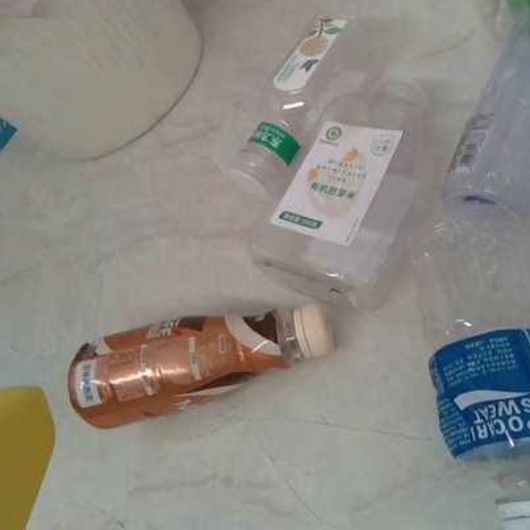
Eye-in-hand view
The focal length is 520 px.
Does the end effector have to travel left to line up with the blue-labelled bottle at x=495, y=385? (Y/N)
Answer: N
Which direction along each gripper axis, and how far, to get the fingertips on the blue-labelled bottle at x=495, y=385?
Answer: 83 mm to the right / 92 mm down / 100 mm forward
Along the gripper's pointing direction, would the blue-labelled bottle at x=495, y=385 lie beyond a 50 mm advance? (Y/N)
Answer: Y
